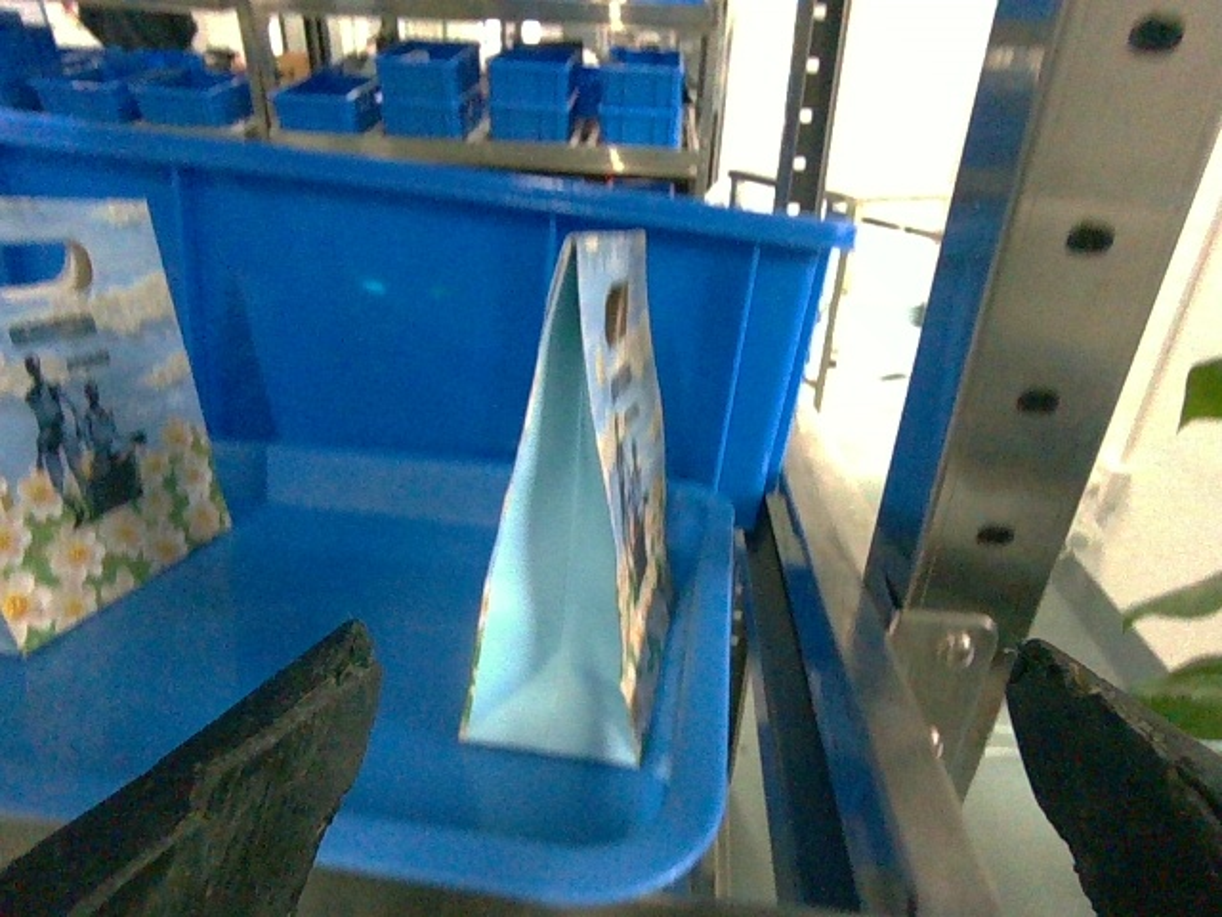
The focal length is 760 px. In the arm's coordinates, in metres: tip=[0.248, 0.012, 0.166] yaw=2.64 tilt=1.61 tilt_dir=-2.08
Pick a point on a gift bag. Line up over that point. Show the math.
Gift bag: at (573, 514)
Spot straight below the gripper: below the picture
Offset right in the picture: about -0.026 m
Offset up in the picture: about 0.134 m
Picture right, in the arm's axes = (cos(yaw), sin(yaw)) = (cos(2.64), sin(2.64)) = (-0.877, 0.481)
Picture up, in the arm's axes = (-sin(yaw), cos(yaw)) = (-0.481, -0.877)
Move = offset right * picture right + offset up * picture up = -0.026 * (-0.877, 0.481) + 0.134 * (-0.481, -0.877) = (-0.042, -0.130) m
Target = tip + move = (0.248, 0.012) + (-0.042, -0.130) = (0.206, -0.118) m
Distance to move = sqrt((-0.042)^2 + (-0.130)^2) = 0.137 m
Already lined up (within 0.02 m)? 0.137 >= 0.02, so no
